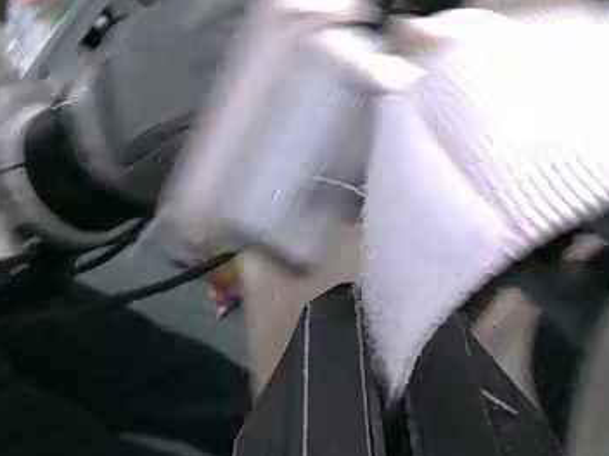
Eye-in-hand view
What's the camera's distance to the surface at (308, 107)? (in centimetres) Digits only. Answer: 11.6
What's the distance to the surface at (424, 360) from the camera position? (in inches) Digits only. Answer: 2.8
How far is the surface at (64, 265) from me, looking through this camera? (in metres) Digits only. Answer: 0.305
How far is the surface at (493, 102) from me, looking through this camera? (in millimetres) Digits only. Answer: 64
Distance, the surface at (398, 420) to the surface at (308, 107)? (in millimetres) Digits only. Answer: 63
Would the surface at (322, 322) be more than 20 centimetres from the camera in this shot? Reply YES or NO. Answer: NO.
